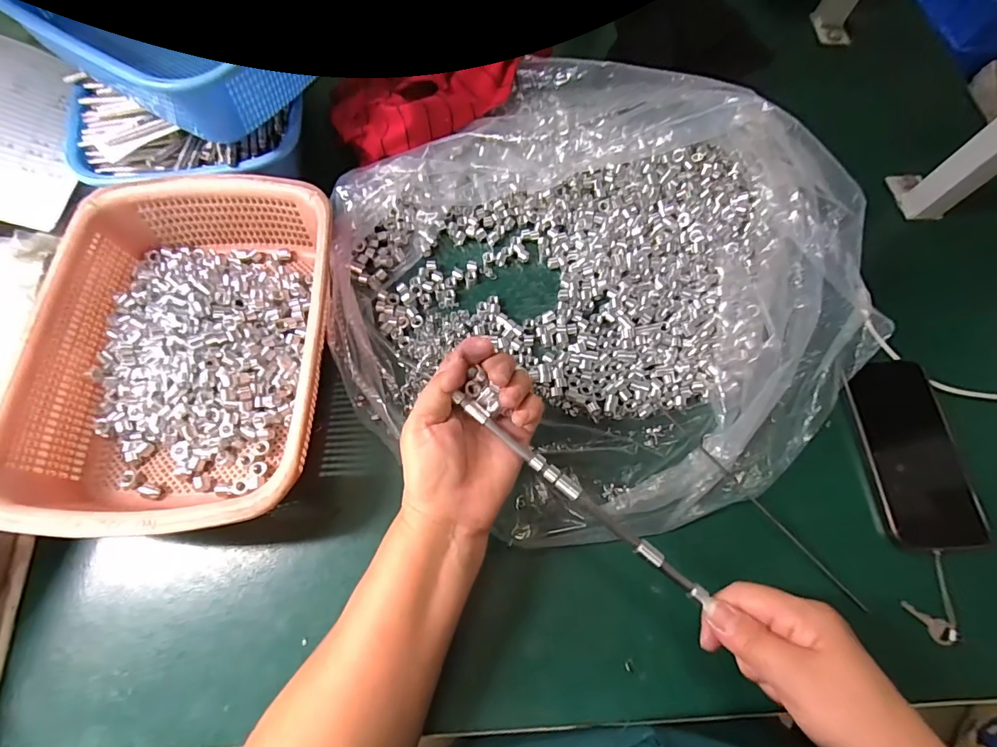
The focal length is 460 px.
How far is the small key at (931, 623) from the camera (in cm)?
35.2
